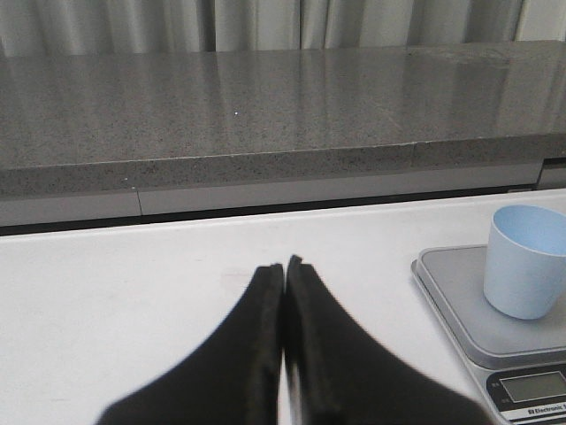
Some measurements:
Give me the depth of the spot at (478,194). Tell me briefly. It's about 0.665 m away.
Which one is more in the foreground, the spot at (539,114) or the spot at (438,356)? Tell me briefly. Going with the spot at (438,356).
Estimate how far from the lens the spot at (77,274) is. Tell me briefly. 0.501 m from the camera.
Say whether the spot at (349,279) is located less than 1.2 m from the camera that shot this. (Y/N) Y
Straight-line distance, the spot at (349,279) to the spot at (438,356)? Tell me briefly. Roughly 0.124 m in a straight line.
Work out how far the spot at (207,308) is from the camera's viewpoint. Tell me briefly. 0.454 m.
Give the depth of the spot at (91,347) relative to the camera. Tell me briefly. It's roughly 0.412 m from the lens.
